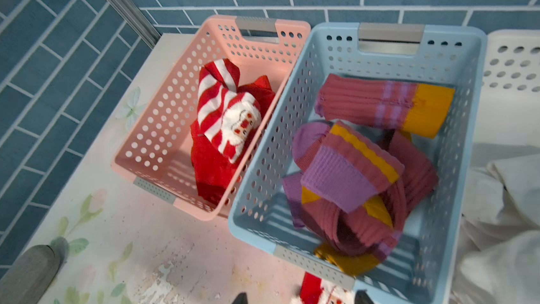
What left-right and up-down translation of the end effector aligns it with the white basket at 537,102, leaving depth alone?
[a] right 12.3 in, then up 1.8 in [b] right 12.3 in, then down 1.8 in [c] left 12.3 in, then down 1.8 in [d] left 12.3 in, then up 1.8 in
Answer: a
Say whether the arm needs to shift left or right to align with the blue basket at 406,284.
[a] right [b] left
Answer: a
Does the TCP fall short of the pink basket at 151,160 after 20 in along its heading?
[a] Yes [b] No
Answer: b
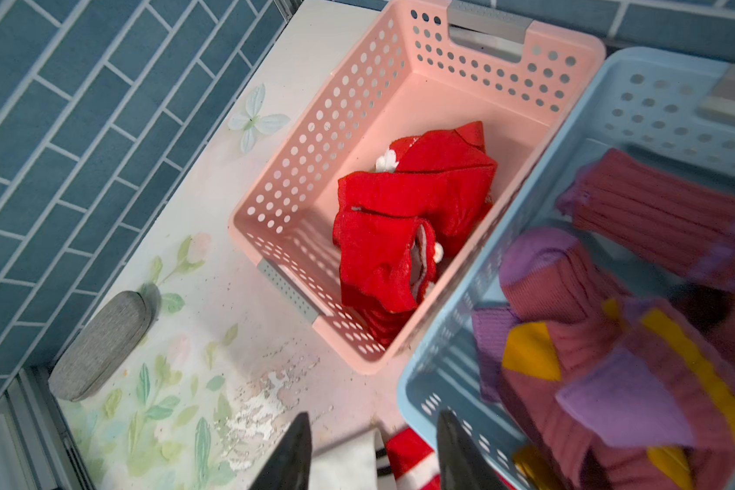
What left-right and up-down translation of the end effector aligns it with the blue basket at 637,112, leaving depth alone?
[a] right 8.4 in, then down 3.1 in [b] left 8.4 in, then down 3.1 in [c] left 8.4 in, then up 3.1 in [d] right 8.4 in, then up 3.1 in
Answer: d
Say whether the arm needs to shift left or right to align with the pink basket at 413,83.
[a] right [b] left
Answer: a
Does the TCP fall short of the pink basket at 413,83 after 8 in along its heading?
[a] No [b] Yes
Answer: b
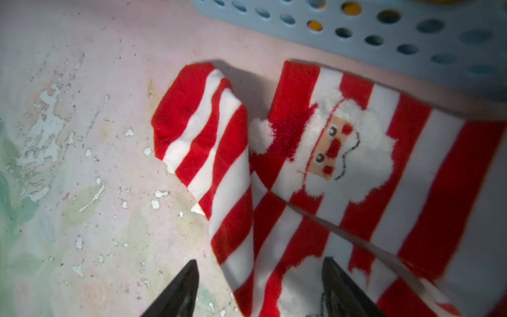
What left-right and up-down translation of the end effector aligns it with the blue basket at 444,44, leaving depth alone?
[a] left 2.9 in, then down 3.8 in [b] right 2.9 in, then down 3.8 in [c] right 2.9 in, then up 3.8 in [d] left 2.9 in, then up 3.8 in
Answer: c
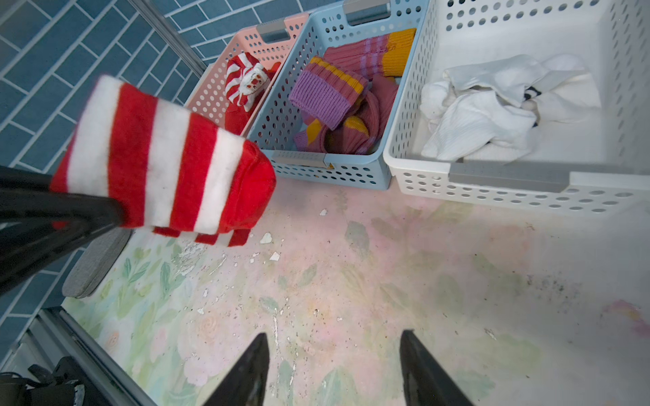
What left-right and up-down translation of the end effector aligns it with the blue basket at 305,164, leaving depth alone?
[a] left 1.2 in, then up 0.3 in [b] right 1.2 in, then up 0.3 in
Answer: a
